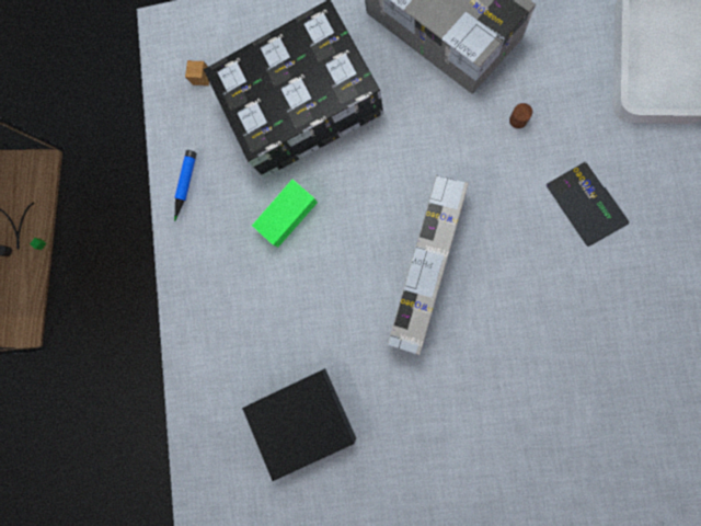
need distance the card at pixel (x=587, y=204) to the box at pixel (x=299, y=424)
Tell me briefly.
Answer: Best guess: 41.0 cm.
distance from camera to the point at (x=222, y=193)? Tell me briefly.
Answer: About 58.9 cm.
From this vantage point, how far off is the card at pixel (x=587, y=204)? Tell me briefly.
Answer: It's roughly 52.8 cm from the lens.
